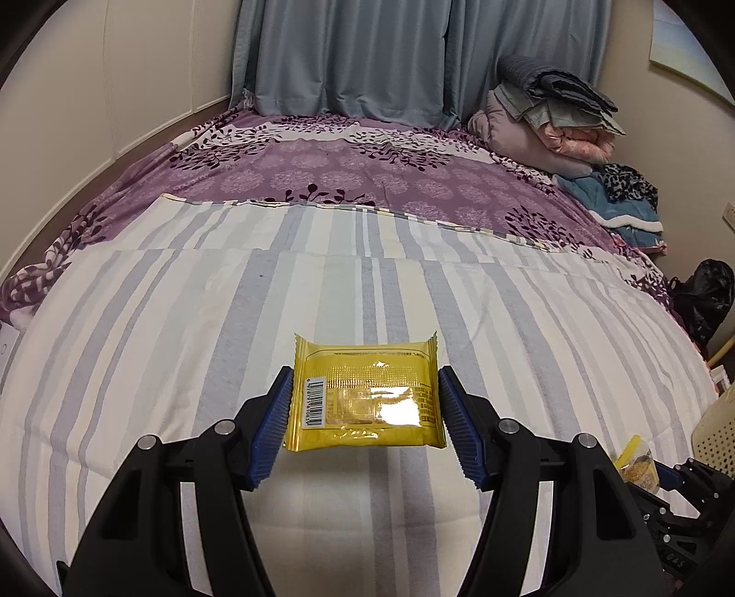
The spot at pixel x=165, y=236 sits 358 mm from the camera.
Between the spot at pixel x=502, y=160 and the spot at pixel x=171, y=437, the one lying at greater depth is the spot at pixel x=502, y=160.
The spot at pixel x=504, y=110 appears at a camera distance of 940 mm.
